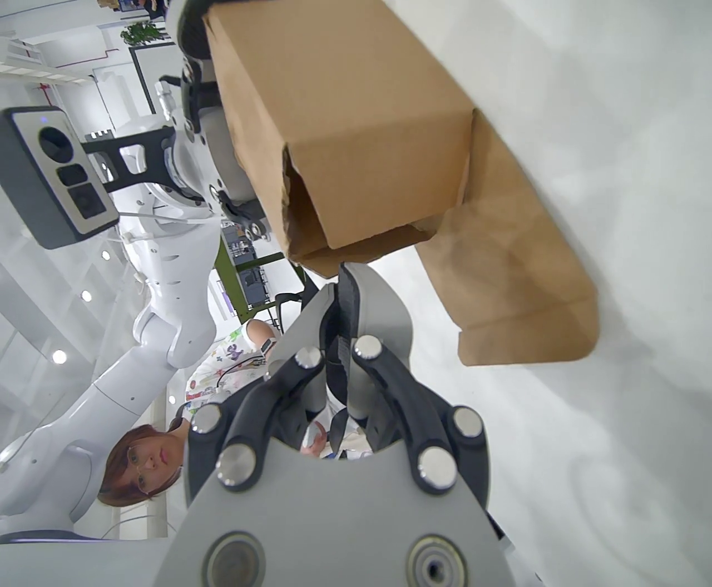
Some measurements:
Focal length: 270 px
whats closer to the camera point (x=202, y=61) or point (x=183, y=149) point (x=202, y=61)
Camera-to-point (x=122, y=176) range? 15.7 centimetres
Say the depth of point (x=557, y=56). 6.9 centimetres
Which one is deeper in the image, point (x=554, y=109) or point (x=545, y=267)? point (x=545, y=267)
